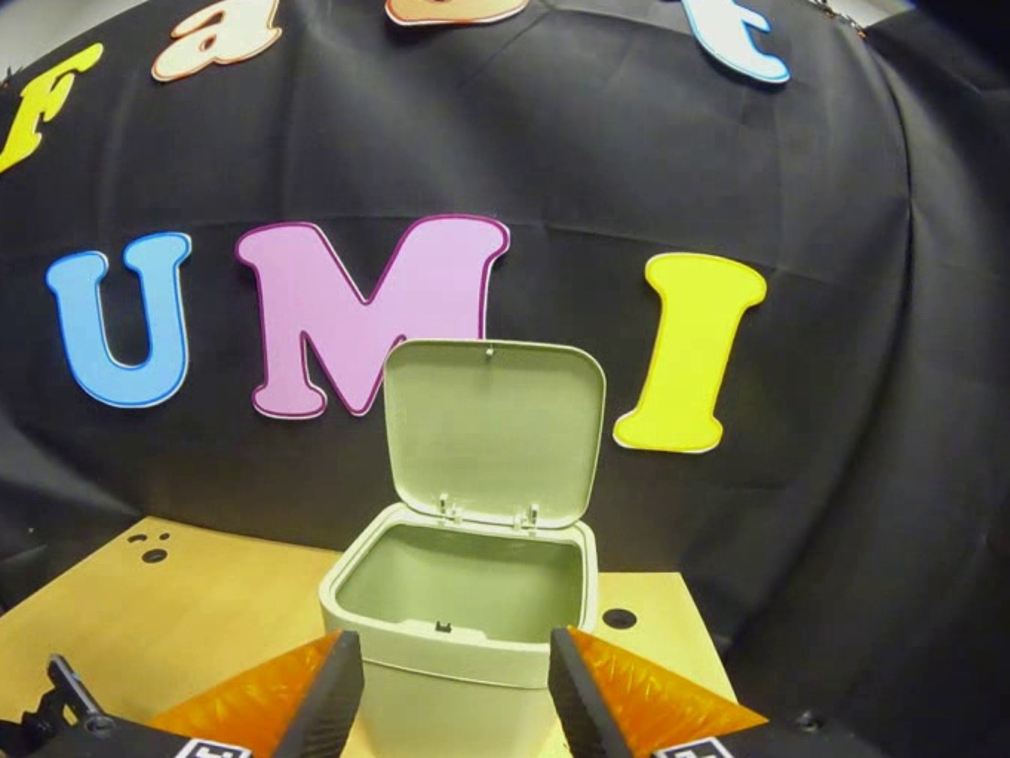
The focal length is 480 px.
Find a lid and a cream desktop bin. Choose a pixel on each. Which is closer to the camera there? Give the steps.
Lid: at (490, 401), depth ~ 39.7 cm
Cream desktop bin: at (457, 582), depth ~ 49.9 cm
Compare the depths: 39.7 < 49.9
Closer to the camera: lid
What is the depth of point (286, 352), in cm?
59.3
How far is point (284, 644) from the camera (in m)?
0.58
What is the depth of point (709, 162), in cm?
41.5
